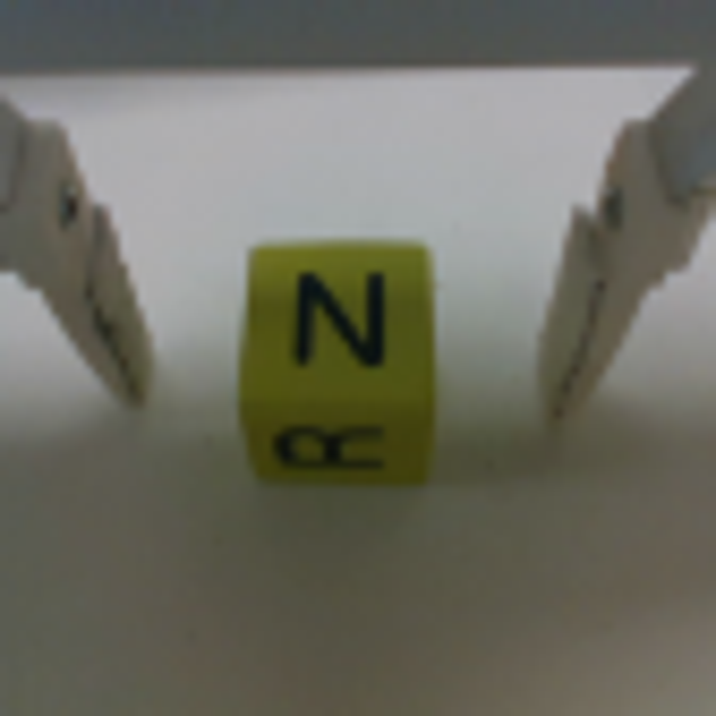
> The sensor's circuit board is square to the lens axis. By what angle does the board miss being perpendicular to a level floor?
~57 deg
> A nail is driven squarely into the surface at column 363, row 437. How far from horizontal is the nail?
~1 deg
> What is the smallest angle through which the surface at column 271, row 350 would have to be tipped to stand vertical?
~88 deg
